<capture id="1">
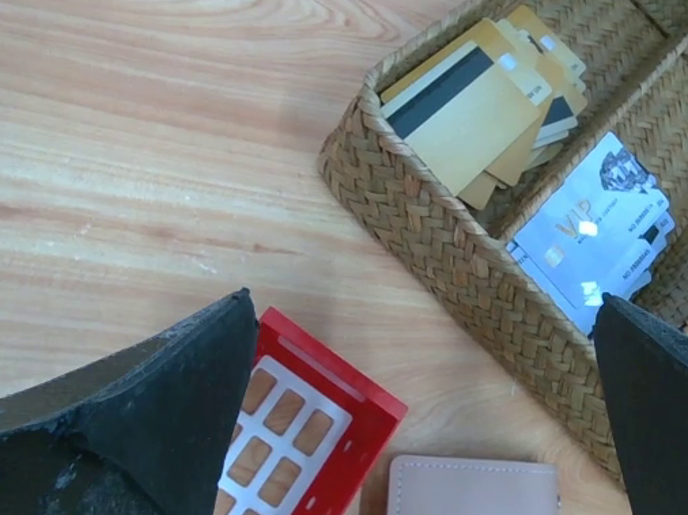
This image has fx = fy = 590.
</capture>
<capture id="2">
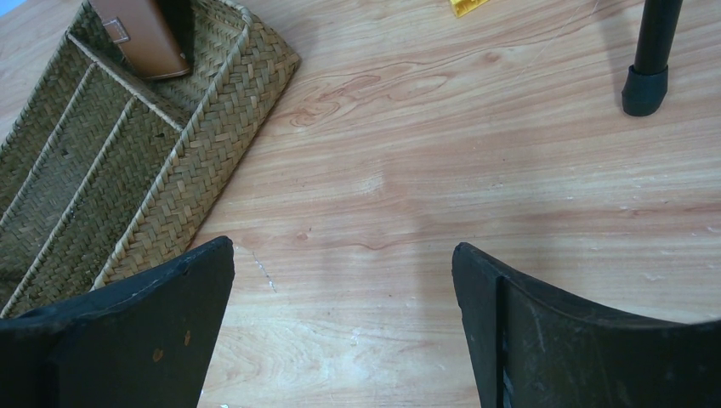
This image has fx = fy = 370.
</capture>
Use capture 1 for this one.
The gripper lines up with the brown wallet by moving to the right.
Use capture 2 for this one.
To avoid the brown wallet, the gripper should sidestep right.
